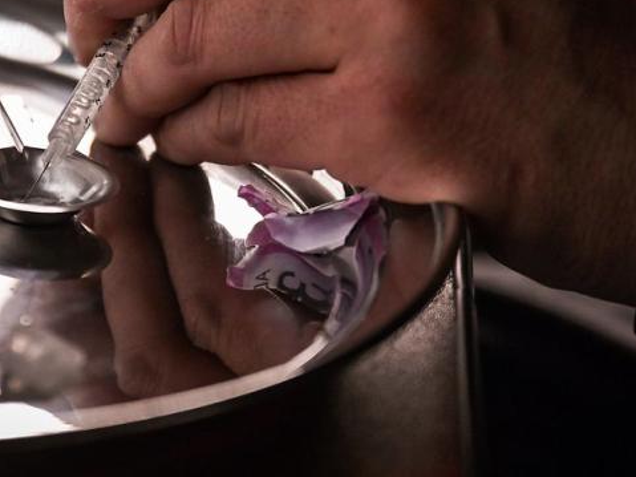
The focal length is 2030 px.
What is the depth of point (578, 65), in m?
0.539
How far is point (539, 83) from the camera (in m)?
0.536
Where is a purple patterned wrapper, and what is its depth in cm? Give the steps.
Location: (315, 253)
Edges: (227, 269), (384, 253)
Apparent size = √((384 - 227)² + (269 - 253)²) = 158 px
Actual size ≈ 4.0 cm
Depth = focal length · actual size / apparent size = 2030 · 4.0 / 158 = 51.4 cm
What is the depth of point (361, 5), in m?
0.533
